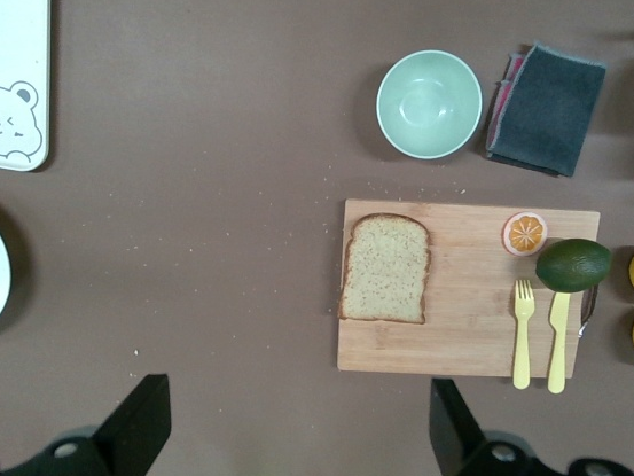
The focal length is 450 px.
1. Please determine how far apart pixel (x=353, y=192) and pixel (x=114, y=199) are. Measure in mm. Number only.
314
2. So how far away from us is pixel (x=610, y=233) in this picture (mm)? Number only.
567
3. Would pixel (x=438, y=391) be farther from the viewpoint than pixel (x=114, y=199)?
No.
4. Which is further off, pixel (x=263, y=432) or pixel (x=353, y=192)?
pixel (x=263, y=432)
